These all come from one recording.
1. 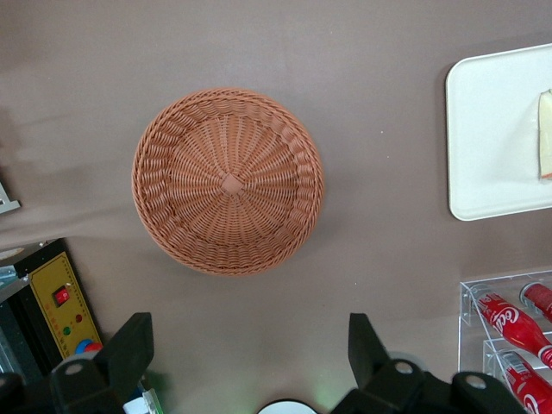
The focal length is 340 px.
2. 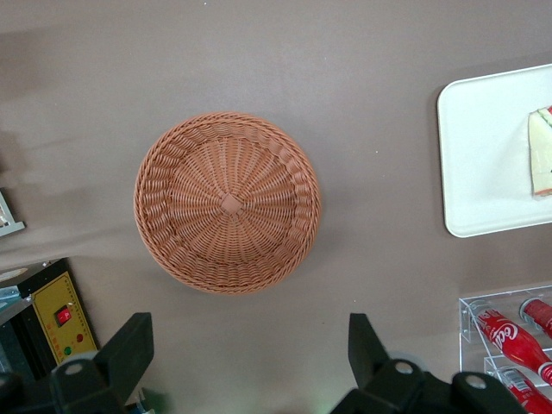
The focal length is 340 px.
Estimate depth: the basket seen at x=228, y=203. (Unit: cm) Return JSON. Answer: {"answer_cm": 56.6}
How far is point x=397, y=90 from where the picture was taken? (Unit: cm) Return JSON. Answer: {"answer_cm": 54.1}
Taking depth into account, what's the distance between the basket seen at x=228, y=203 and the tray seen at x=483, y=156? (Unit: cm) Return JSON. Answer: {"answer_cm": 44.0}
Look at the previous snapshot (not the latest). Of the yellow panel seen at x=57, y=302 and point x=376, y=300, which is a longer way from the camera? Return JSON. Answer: {"answer": "point x=376, y=300"}
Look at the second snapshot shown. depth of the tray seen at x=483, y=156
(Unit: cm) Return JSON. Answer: {"answer_cm": 56.5}
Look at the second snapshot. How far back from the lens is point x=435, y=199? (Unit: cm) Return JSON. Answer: {"answer_cm": 58.3}
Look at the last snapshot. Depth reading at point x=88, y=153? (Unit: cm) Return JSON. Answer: {"answer_cm": 55.7}
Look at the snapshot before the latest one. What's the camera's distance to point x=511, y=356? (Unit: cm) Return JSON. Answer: {"answer_cm": 55.7}
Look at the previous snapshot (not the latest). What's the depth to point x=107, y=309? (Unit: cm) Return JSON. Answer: {"answer_cm": 62.7}
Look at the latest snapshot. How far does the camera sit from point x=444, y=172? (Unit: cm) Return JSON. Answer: {"answer_cm": 57.0}
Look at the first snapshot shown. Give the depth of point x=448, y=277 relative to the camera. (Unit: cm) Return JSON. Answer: {"answer_cm": 62.1}
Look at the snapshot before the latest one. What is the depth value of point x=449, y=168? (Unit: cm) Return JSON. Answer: {"answer_cm": 56.2}
